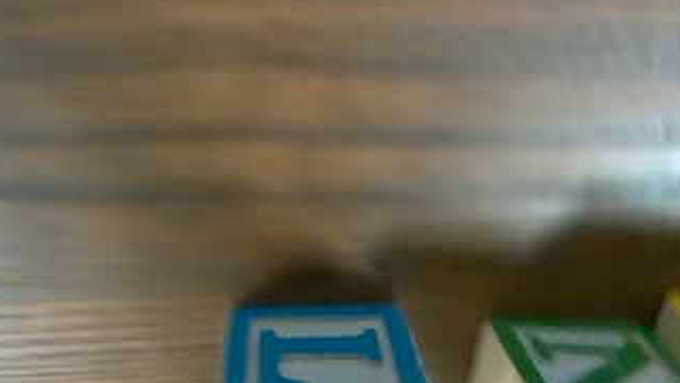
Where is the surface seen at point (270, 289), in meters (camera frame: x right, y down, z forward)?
(-0.012, 0.017, 0.116)

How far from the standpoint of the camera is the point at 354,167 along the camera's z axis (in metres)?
0.109

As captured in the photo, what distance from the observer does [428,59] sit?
10.4 centimetres

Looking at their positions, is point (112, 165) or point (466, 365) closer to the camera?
point (112, 165)

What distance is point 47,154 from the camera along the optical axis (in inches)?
4.06

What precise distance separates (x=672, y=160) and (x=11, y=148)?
0.344 feet

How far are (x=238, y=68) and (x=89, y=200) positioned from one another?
0.032 m

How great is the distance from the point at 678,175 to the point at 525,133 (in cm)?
2.8

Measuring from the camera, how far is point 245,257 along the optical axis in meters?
0.113

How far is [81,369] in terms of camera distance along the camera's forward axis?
11.8 cm

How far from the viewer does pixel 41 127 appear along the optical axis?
102 mm

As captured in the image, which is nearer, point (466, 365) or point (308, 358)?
point (308, 358)

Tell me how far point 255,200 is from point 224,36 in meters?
0.026

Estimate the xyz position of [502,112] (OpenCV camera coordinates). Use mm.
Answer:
(25, -12, 109)

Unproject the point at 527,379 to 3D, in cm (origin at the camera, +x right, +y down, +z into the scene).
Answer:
(2.8, 2.9, 10.6)

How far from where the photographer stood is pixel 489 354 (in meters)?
0.120

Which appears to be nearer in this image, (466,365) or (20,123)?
(20,123)

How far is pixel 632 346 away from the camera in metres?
0.117

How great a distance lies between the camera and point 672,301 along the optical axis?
12.2 centimetres

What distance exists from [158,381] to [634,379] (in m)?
0.080

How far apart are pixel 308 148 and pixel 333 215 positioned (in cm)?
1.2
